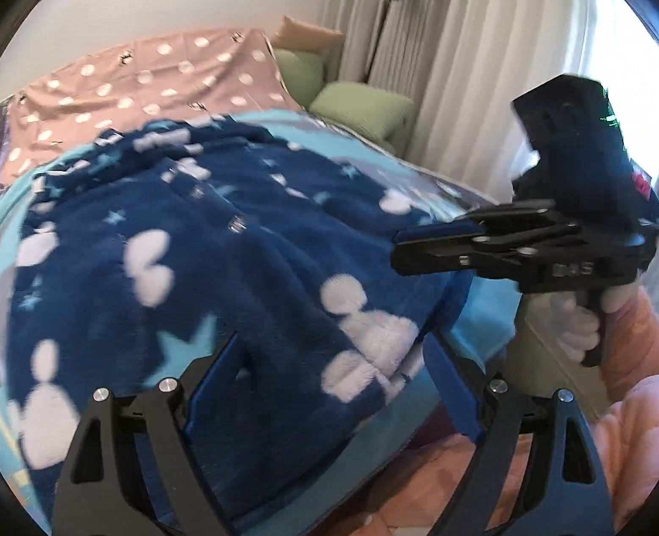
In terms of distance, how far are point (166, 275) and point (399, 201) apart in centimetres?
20.6

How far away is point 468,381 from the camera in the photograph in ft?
0.23

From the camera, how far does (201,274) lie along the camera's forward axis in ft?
0.44

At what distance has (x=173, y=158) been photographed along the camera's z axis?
28.1 centimetres

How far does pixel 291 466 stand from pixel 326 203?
0.19 m

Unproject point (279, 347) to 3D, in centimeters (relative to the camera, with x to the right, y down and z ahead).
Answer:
(-2.4, 3.7, 11.8)

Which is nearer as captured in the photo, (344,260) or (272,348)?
(272,348)

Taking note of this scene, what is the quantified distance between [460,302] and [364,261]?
0.263ft

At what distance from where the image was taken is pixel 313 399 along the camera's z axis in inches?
4.18

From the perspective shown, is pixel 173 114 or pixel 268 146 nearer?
pixel 268 146

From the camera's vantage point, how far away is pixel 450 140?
1109 millimetres

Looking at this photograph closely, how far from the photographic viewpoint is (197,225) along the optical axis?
0.17 meters

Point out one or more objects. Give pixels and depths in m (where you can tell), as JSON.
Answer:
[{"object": "navy fleece garment", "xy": [231, 264], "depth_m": 0.144}, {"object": "pink dotted sheet", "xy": [133, 73]}]

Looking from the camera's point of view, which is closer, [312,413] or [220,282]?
[312,413]

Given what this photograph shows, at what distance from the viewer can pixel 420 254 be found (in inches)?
4.43

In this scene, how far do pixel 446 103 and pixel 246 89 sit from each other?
979mm

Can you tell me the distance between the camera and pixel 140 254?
141 mm

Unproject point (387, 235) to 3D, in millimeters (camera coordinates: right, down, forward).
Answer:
(45, -25, 199)
